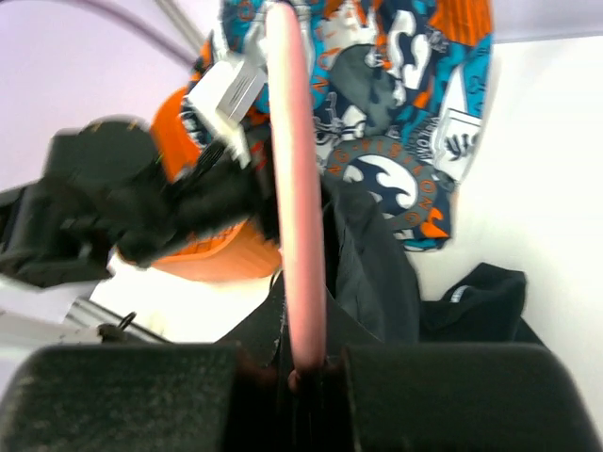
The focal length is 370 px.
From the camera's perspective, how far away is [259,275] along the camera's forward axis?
656 mm

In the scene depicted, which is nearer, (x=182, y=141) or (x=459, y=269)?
(x=459, y=269)

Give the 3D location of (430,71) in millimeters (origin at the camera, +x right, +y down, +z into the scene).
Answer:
(160, -203, 468)

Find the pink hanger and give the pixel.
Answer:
[287,188]

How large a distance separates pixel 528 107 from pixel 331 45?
38.1 centimetres

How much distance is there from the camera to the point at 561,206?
1.684 ft

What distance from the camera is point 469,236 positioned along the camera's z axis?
1.799 ft

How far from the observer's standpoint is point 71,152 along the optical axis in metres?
0.225

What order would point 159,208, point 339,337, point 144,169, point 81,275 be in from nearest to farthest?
point 339,337 < point 144,169 < point 159,208 < point 81,275

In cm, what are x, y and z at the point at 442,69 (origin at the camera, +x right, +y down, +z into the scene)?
(18.7, -21.9, 49.8)

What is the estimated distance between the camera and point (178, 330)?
0.703 meters

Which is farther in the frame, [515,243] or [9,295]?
[9,295]

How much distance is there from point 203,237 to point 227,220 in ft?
0.080

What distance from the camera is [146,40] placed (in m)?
0.890

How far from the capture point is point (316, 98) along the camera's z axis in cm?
42.0

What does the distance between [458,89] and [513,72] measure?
192 mm

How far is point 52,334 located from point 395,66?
1.866 ft

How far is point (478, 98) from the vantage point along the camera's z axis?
53.5cm
